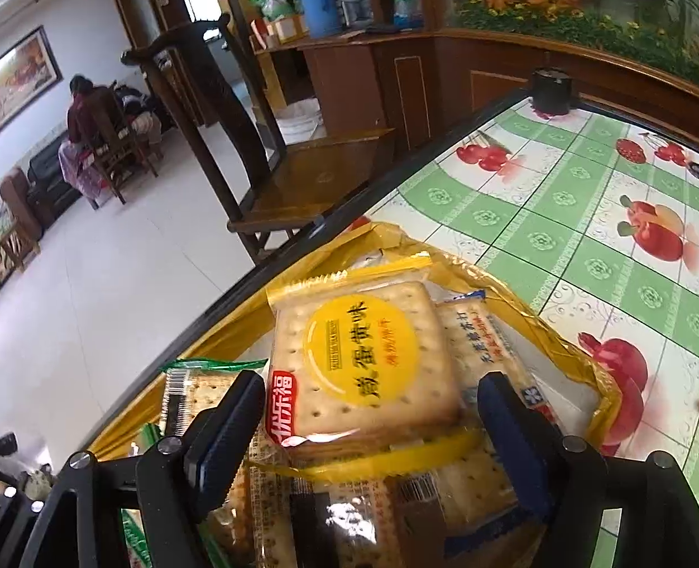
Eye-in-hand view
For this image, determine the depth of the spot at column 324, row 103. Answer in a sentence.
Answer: It's 1453 millimeters away.
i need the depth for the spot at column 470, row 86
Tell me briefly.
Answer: 1069 millimeters from the camera.
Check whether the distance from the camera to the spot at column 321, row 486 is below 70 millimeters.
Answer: Nope
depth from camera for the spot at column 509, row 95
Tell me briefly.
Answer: Looks like 414 millimeters.
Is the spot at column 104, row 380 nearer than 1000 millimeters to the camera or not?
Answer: Nope
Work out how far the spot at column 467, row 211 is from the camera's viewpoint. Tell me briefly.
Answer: Looks like 277 millimeters.
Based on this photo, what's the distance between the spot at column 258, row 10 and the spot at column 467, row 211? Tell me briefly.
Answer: 1825 millimeters
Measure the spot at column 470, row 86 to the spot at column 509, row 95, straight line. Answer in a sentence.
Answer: The distance is about 825 millimeters.
